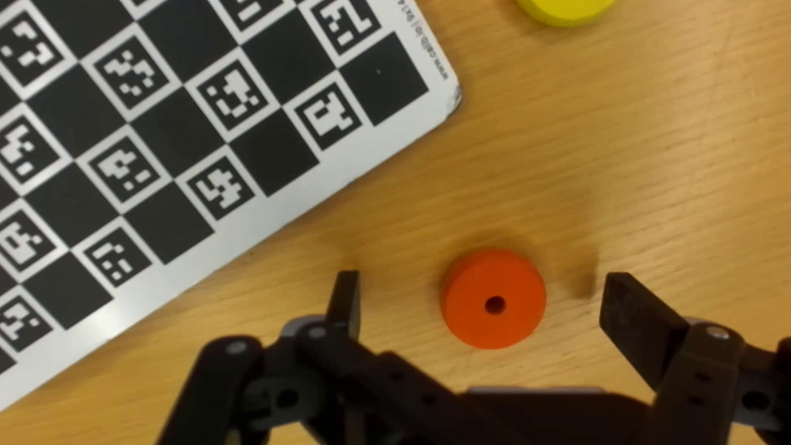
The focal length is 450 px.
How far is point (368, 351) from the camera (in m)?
0.10
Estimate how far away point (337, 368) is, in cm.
9.8
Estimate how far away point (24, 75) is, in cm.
12.7
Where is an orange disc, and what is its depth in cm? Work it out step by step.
Position in the image: (492, 281)
Edges: (440, 308), (546, 287)
Size in the image = √((546 - 440)² + (308 - 287)²) = 108 px
Actual size ≈ 3.7 cm
Depth = focal length × actual size / size in the image = 450 × 3.7 / 108 = 15.4 cm
